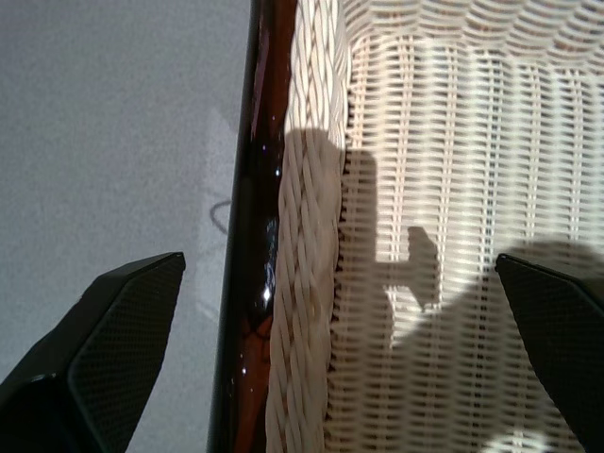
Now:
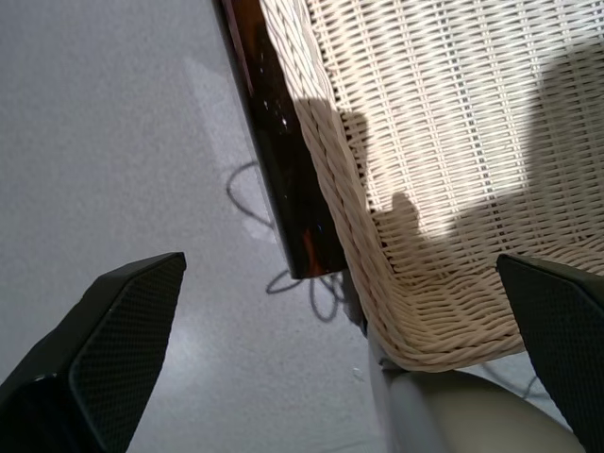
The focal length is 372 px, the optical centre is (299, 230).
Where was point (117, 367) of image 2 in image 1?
on the gripper
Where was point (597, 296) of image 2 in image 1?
on the gripper
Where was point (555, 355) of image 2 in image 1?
on the gripper
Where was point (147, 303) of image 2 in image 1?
on the gripper
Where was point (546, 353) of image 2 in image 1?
on the gripper
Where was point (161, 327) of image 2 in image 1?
on the gripper
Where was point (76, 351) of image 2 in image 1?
on the gripper
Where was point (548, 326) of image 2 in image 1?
on the gripper
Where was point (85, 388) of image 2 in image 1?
on the gripper
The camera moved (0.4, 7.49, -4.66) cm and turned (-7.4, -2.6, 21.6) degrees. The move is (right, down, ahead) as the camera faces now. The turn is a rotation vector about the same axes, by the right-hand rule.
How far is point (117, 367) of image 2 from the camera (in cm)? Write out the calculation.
In image 1: it moves with the camera, so can't triangulate
Estimated depth ≈ 7.5 cm
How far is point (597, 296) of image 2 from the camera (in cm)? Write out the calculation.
In image 1: it moves with the camera, so can't triangulate
Estimated depth ≈ 7.5 cm
